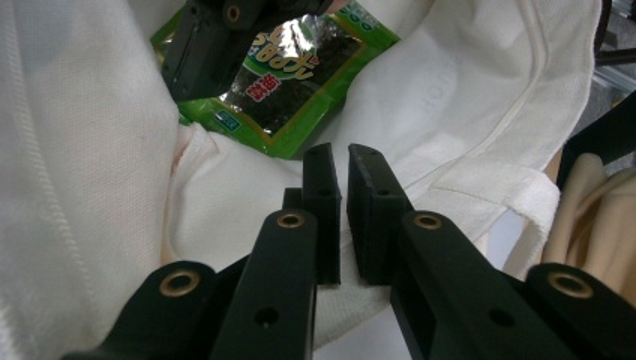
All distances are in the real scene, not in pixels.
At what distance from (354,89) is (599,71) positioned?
58.74 inches

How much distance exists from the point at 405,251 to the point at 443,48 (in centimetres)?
16.1

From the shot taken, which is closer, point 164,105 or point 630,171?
point 164,105

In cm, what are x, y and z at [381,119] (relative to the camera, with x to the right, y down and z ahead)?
(3.3, -3.1, 16.6)

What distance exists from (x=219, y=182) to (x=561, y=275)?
11.2 centimetres

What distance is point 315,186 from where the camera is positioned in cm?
8.7

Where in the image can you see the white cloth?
[464, 96]

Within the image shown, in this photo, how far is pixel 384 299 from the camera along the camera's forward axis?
88mm

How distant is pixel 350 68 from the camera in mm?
198

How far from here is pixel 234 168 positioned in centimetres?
13.5

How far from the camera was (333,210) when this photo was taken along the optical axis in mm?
83

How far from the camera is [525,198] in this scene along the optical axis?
11.4 cm

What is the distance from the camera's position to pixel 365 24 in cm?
20.7

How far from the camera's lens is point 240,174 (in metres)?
0.14

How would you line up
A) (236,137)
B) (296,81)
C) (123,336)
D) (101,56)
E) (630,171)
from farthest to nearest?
(630,171) → (296,81) → (236,137) → (101,56) → (123,336)

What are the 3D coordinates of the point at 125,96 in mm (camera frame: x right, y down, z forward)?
(-59, -25, 98)

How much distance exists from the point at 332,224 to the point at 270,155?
9.2 cm

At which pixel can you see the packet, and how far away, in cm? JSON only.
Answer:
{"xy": [300, 83], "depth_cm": 18.9}

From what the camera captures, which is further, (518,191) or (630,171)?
(630,171)
